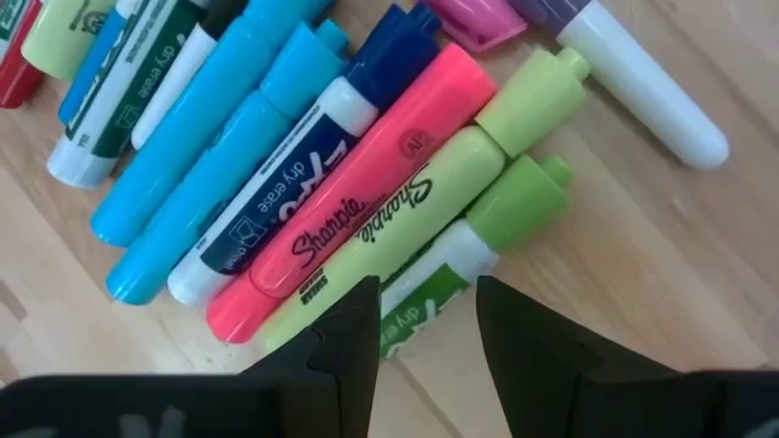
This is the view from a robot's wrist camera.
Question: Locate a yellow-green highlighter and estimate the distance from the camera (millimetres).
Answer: 402,231, 110 millimeters

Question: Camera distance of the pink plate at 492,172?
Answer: I'd need a view that shows the pink plate, and this one doesn't.

